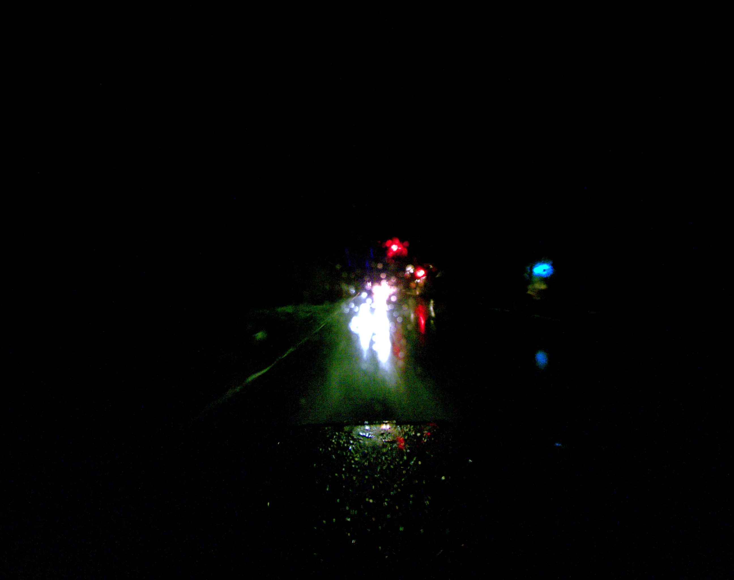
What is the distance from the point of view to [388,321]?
12285 millimetres

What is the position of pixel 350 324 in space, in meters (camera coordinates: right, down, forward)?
(-0.80, 1.42, 11.57)

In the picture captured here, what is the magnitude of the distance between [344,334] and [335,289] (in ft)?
70.8

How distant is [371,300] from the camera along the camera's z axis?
77.5ft

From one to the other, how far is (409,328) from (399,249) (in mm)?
26071

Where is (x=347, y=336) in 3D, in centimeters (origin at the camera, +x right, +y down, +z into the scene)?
(-71, 151, 893)

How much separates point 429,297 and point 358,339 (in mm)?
21040

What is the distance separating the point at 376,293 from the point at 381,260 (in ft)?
88.1

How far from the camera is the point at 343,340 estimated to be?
830cm

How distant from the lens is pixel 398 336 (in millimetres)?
8682

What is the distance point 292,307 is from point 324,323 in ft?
32.8

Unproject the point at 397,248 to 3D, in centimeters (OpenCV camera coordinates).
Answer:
(399, -600, 3507)

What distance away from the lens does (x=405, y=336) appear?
8.49m

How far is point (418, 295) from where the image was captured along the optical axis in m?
32.5

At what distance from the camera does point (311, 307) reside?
21517mm

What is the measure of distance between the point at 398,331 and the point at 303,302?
1682cm

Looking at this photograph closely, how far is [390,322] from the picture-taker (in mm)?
12026

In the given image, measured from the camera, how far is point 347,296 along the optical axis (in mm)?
31308
